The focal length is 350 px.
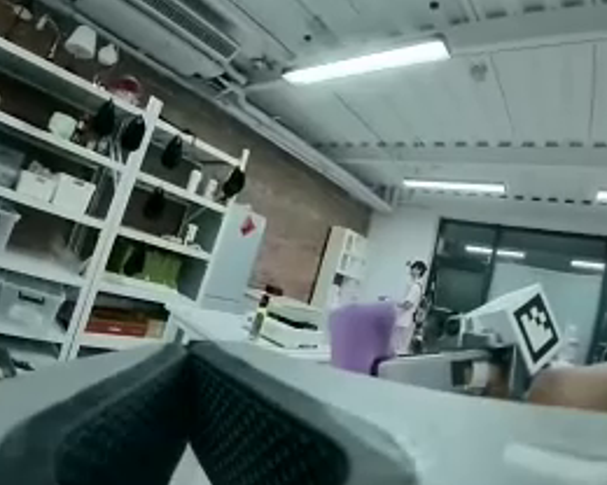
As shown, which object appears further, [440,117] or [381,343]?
[440,117]

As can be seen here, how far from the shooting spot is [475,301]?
532.9cm

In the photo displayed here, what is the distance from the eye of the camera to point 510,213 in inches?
202.69

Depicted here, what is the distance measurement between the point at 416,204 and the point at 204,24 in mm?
4433

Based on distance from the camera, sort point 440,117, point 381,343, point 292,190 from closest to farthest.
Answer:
point 381,343, point 440,117, point 292,190

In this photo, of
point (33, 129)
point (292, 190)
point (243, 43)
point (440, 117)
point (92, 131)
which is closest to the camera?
point (33, 129)

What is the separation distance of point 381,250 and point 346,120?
2.589 meters

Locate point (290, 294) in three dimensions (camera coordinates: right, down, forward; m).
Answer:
(-0.156, 0.692, 4.764)

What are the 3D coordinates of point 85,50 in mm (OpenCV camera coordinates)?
(-1293, -1176, 1664)

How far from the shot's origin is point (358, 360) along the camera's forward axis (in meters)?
0.281

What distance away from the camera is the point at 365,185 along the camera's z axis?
5.480 metres

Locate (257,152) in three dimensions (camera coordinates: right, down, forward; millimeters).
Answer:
(-480, -993, 3838)

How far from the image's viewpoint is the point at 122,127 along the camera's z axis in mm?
2165

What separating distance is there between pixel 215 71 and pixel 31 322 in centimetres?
239.7

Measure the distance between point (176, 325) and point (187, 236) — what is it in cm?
131.7

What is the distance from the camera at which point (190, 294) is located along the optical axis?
280.8cm

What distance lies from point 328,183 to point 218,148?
2060 millimetres

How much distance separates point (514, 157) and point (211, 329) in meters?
3.493

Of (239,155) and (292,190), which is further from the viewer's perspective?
(292,190)

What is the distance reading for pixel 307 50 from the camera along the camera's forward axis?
2638mm

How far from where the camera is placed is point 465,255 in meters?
5.465

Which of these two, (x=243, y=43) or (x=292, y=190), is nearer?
(x=243, y=43)

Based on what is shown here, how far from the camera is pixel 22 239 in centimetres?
204.8
